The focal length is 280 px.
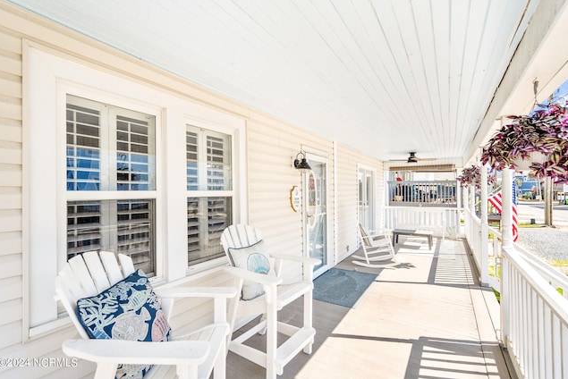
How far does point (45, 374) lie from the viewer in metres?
1.52

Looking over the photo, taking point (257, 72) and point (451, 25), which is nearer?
point (451, 25)

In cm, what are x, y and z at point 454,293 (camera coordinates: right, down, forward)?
(235, 143, 379)

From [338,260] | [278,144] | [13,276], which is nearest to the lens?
[13,276]

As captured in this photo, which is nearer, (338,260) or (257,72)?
(257,72)

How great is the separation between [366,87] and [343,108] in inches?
25.9

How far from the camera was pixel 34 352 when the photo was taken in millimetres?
1469

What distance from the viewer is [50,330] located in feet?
4.96

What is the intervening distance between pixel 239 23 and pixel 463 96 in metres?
2.35

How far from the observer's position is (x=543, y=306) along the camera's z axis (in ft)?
5.39

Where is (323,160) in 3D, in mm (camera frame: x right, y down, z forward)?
(686, -508, 4797)

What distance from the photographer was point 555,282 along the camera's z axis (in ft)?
7.49

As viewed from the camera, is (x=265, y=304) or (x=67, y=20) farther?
(x=265, y=304)

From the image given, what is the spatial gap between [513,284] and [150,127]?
10.8ft

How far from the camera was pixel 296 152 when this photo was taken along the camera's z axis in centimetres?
403

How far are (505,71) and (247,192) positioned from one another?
2.49 meters

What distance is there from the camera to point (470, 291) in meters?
3.85

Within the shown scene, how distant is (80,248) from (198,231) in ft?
3.15

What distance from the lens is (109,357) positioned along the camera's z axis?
3.65 ft

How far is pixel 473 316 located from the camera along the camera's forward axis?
3.11 m

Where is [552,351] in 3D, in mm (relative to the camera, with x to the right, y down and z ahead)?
(1429, 864, 1470)

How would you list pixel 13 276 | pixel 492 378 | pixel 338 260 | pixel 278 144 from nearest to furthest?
pixel 13 276, pixel 492 378, pixel 278 144, pixel 338 260

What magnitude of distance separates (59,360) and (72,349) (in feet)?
2.27
